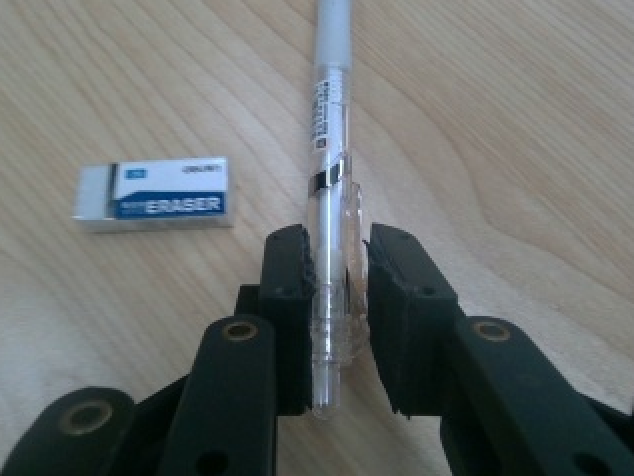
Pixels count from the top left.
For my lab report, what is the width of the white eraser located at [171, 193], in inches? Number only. 0.8
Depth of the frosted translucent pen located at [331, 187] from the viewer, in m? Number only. 0.100
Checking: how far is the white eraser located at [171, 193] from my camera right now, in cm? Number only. 12.0
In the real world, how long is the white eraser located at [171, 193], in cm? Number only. 4.3
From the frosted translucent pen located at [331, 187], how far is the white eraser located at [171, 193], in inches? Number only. 1.9
